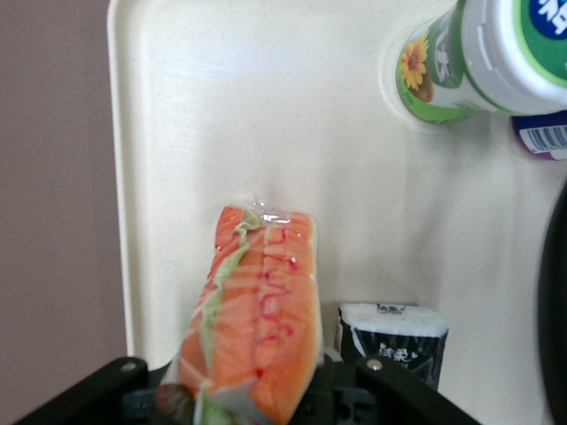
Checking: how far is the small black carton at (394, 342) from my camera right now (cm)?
About 16.6 centimeters.
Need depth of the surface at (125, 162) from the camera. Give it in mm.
About 171 millimeters.
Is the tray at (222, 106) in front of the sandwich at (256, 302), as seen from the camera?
No.
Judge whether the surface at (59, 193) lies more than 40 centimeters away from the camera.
No.
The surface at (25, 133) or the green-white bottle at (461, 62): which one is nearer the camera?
The green-white bottle at (461, 62).
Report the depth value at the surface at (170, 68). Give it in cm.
About 16.8 centimeters.
